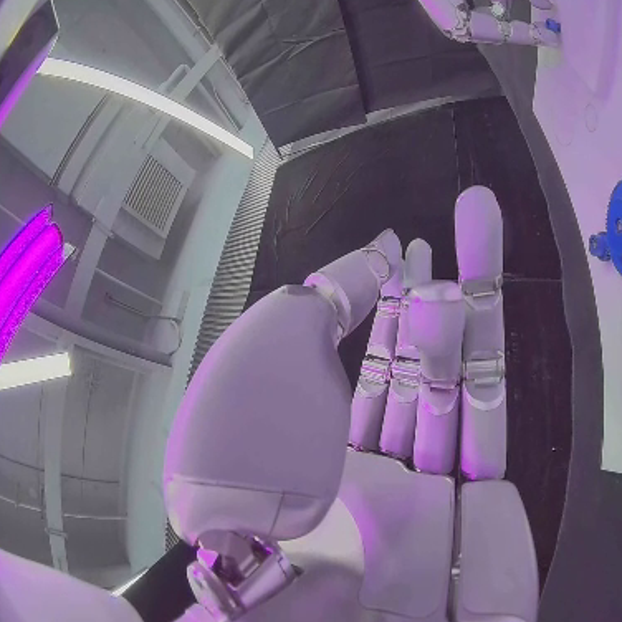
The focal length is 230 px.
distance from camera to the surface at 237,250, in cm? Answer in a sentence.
Along the camera's viewing axis, the surface at 237,250 is 141.9 centimetres out.
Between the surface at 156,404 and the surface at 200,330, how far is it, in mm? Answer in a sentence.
As the crow flies, the surface at 200,330 to the surface at 156,404 is 595 millimetres.
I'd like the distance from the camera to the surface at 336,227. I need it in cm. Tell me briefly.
The depth of the surface at 336,227 is 98.4 centimetres.
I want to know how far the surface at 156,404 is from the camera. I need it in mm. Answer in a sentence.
The surface at 156,404 appears at a camera distance of 1362 millimetres.
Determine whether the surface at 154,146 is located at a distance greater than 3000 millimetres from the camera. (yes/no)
no
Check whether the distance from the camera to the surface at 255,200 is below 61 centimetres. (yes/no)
no
